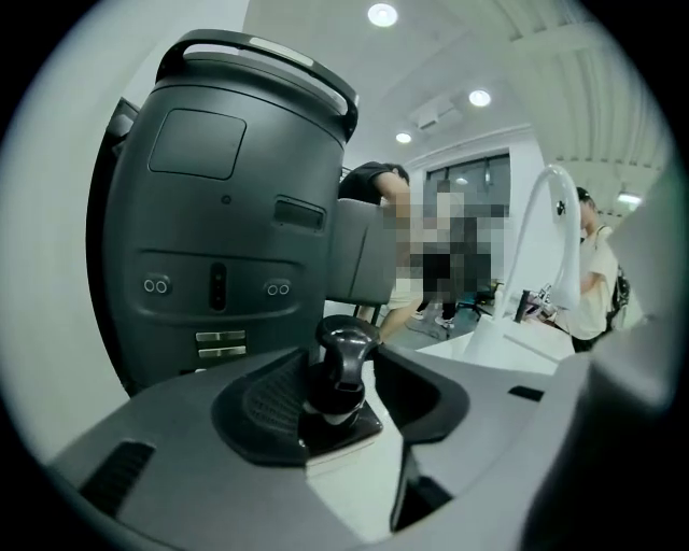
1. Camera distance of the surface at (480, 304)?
Looks like 225.5 centimeters.
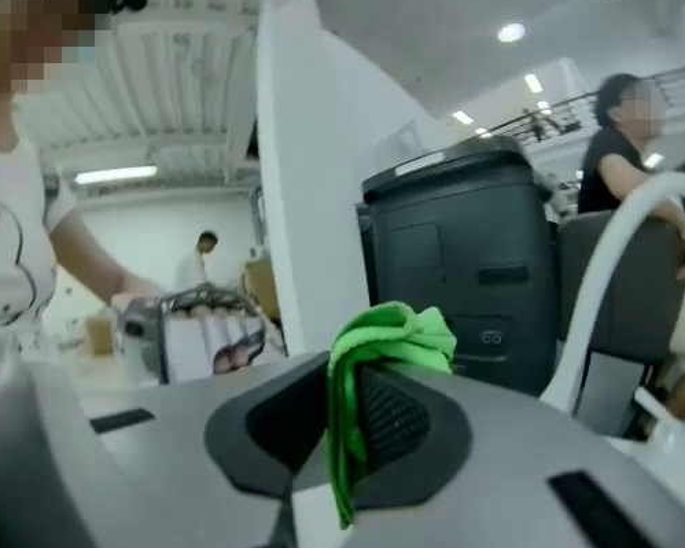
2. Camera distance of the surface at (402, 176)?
Looks like 48.8 centimeters.
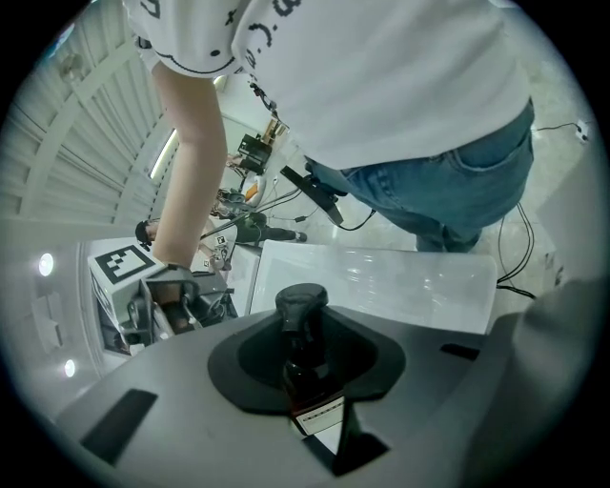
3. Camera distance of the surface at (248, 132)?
Looks like 383.0 centimeters.
